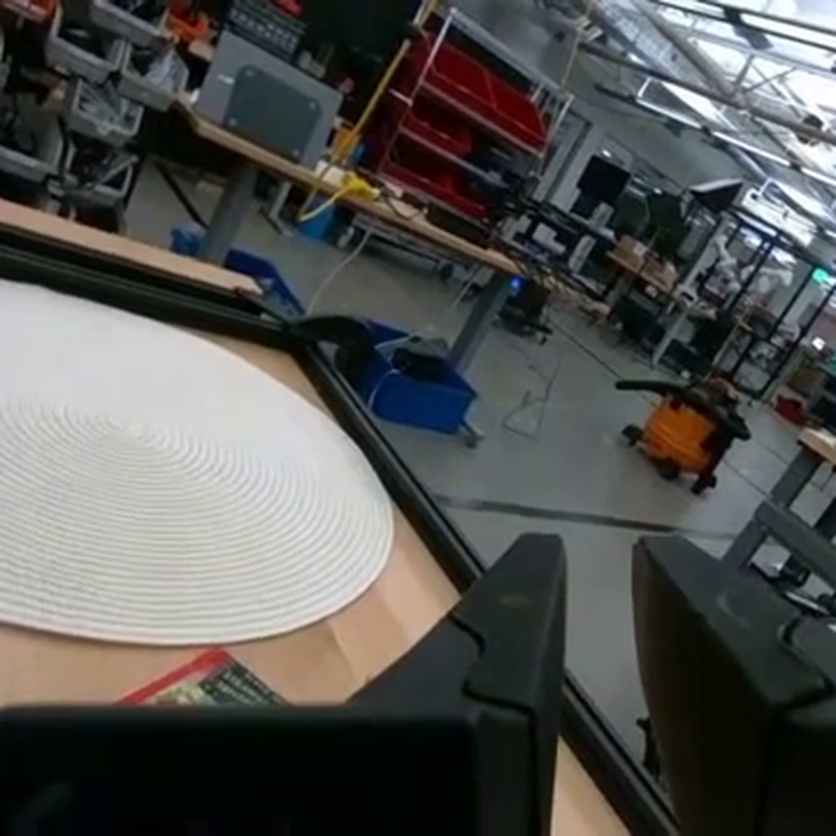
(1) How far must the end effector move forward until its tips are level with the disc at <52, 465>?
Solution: 27.2 cm
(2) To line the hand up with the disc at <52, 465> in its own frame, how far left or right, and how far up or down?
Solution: left: 26.6 cm; down: 10.8 cm
